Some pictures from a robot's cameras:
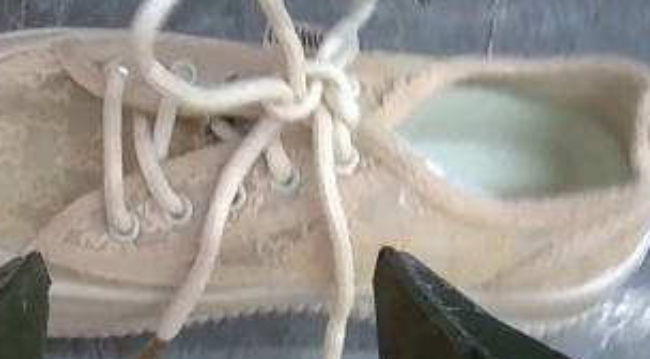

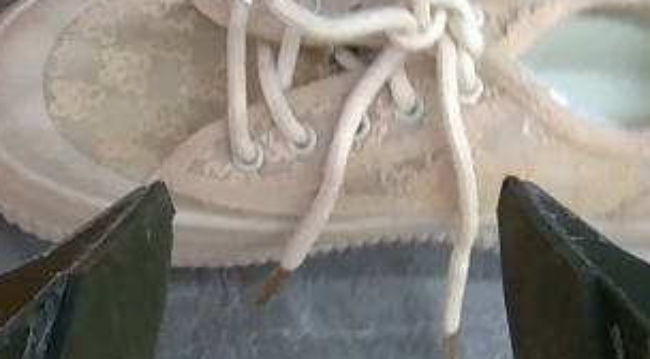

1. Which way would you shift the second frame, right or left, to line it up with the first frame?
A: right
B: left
B
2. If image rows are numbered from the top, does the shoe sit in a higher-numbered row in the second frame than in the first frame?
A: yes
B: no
B
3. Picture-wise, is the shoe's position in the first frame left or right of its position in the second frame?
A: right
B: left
B
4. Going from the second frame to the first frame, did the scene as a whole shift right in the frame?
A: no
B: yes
A
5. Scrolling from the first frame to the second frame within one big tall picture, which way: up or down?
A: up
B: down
B
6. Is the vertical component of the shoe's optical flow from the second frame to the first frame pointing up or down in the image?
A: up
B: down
B
